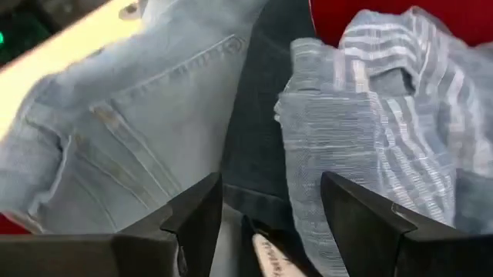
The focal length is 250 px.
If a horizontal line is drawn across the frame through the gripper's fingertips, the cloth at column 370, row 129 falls above it.
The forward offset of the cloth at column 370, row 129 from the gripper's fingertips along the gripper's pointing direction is 12 mm.
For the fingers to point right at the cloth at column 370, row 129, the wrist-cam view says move up.
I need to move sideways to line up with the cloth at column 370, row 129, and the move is 46 mm right.
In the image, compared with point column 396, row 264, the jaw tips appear higher.
